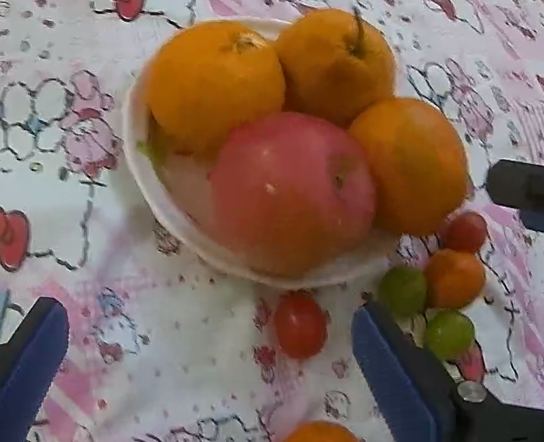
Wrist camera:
Point to a red apple.
Answer:
x=290, y=193
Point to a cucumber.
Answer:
I don't see a cucumber.
Give a pixel on a red tomato, and its distance along the optical axis in m.
Answer:
x=299, y=333, 0.22 m
Where in the image can you see a white plate?
Answer:
x=169, y=206
